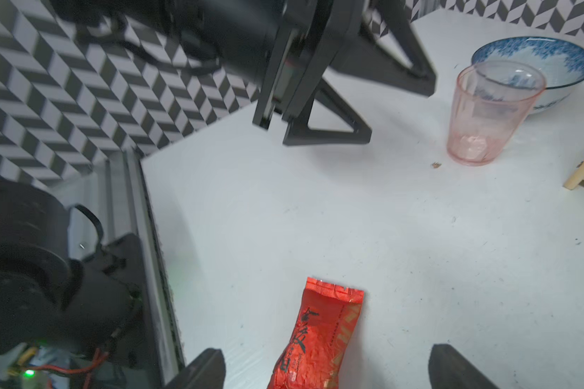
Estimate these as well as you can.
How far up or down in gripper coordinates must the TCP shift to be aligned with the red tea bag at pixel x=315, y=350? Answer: Down: 7.0 centimeters.
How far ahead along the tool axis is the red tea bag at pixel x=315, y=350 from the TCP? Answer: 5.2 centimeters.
